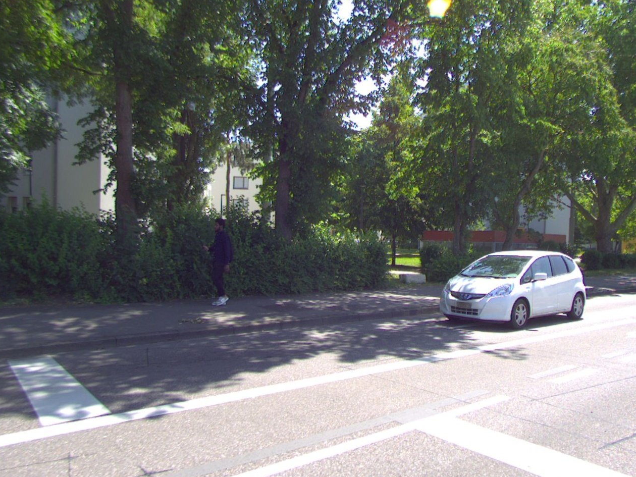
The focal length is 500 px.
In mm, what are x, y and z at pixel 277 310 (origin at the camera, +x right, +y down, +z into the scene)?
(-843, 1436, 10404)

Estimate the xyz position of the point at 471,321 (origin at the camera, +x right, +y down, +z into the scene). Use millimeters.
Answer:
(3166, 1649, 10277)

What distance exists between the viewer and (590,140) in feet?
71.6

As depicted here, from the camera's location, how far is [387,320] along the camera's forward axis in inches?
411

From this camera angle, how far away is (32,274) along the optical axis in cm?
982

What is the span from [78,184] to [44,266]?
24689mm

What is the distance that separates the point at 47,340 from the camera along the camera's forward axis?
23.3ft

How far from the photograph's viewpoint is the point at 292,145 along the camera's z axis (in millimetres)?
14988

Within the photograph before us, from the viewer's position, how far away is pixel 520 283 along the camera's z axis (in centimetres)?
985

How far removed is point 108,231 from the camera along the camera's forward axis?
1293cm

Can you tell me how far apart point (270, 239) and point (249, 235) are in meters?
1.24

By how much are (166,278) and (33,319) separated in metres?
3.37

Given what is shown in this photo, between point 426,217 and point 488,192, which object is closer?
point 488,192

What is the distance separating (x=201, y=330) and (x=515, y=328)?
578 cm

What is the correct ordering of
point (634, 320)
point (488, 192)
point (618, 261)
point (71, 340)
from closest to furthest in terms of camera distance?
point (71, 340)
point (634, 320)
point (488, 192)
point (618, 261)

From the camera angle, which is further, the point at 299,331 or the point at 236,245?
the point at 236,245

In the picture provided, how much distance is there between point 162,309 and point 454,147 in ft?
46.0

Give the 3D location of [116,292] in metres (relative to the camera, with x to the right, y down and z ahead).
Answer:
(-4.38, 1.13, 10.90)

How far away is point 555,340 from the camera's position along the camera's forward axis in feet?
27.2

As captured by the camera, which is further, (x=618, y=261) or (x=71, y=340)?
(x=618, y=261)

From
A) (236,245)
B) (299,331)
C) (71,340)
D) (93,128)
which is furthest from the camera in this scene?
(236,245)

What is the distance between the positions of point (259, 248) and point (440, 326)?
5.29 metres

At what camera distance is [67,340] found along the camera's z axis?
7172 millimetres
